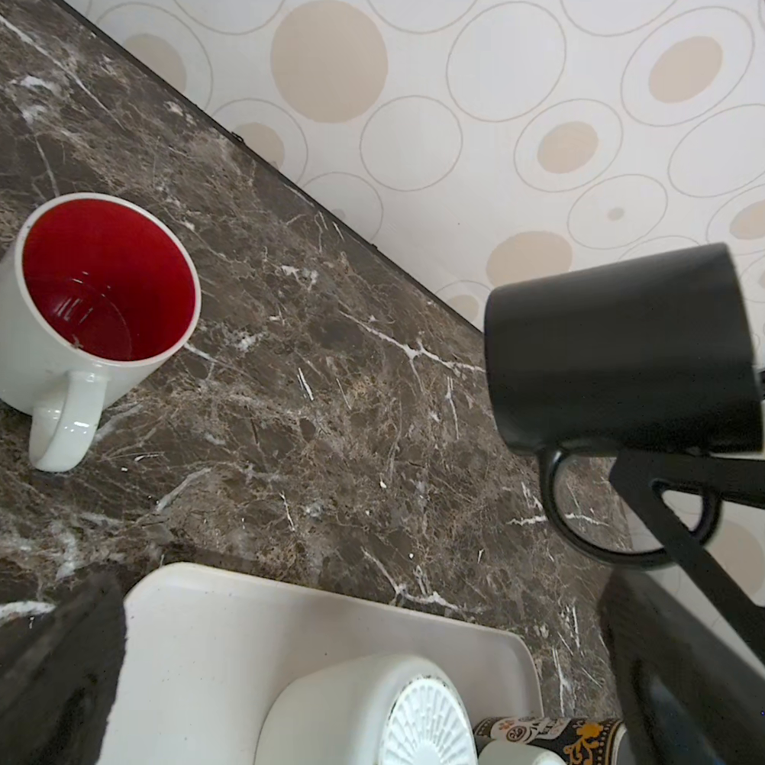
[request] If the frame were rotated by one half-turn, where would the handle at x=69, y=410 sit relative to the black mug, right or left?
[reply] right
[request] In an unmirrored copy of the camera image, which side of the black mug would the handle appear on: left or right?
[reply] left
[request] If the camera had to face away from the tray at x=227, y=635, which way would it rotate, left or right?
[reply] right
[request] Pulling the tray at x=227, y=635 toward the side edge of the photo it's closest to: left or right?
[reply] left
